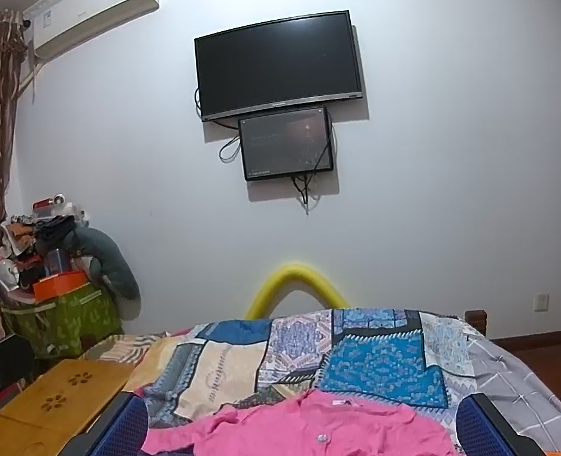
How much distance lies between point column 26, row 257 and point column 118, row 377, point to point? [meters] Answer: 1.30 m
I want to know how far point column 120, row 271 is from point column 211, row 199. [meters] Answer: 0.60 m
Distance from point column 284, row 118 to point column 414, row 29? [meters] Answer: 0.77 m
Along the camera's optical axis, how much farther is point column 145, row 199 than point column 414, row 29? [meters] Answer: 0.33 m
Distance of point column 26, row 257 from the lens? [meters] Answer: 1.70 m
Farther one, point column 118, row 377 or point column 211, row 199? Answer: point column 211, row 199
